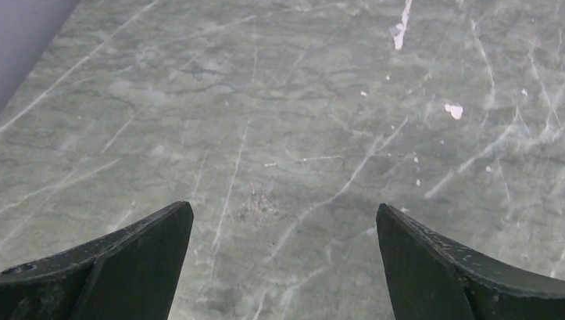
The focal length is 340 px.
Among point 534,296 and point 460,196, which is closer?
point 534,296

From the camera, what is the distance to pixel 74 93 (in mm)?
264

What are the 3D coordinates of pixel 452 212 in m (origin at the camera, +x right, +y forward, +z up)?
(0.103, 0.197, -0.032)

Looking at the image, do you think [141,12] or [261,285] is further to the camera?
[141,12]

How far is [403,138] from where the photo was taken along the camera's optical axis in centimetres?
22.2

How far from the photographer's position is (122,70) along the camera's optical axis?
270mm

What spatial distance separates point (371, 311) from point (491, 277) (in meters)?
0.121

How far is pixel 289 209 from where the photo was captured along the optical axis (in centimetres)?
20.8

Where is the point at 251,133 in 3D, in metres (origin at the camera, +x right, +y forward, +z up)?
(-0.021, 0.234, 0.018)

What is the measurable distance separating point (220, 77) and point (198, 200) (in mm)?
98

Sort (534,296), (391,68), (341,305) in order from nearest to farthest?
1. (534,296)
2. (341,305)
3. (391,68)

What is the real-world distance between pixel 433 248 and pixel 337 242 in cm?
10.8

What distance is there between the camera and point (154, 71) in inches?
10.49

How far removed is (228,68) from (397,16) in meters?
0.142

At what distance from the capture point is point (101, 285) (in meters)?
0.084

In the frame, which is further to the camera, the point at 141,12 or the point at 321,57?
the point at 141,12

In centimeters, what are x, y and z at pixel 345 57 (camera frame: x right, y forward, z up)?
(4.8, 25.7, 7.8)

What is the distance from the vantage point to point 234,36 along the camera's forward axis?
0.904 feet

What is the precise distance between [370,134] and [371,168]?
2.6 cm

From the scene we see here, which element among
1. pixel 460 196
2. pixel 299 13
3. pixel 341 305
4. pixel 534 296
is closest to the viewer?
pixel 534 296

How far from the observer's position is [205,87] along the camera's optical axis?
0.256 metres

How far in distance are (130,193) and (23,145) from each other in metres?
0.095

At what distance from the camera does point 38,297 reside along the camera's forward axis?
0.211 ft
